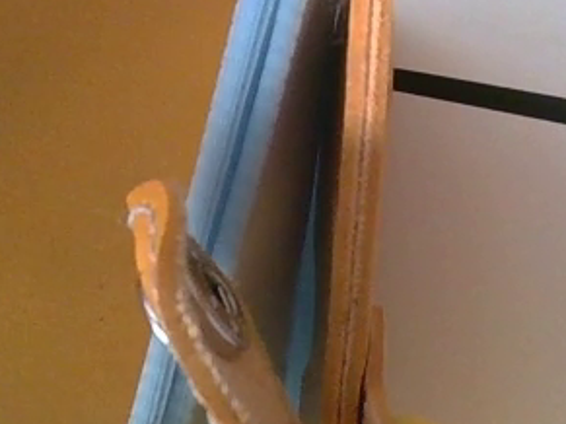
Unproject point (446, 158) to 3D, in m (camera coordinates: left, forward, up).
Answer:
(-0.028, 0.128, 0.009)

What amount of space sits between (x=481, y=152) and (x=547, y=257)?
2.0 cm

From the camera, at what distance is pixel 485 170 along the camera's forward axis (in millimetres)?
124

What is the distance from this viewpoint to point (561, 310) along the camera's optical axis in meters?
0.117

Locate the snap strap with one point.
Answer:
(224,356)

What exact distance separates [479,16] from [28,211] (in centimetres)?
7.8

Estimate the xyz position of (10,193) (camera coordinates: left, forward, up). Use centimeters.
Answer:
(3.1, 8.9, 0.2)

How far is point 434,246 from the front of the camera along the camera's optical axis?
12.9 centimetres

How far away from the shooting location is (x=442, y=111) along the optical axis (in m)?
0.129

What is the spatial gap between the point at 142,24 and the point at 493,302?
0.226 feet

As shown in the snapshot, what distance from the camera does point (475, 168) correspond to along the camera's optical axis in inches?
4.94

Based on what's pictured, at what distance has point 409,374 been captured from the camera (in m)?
0.131

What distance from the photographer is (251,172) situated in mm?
76

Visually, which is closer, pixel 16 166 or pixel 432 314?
pixel 16 166

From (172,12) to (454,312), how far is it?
6.6cm

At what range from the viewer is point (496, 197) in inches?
4.85

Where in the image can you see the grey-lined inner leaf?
(269, 142)

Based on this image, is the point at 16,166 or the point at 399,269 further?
the point at 399,269
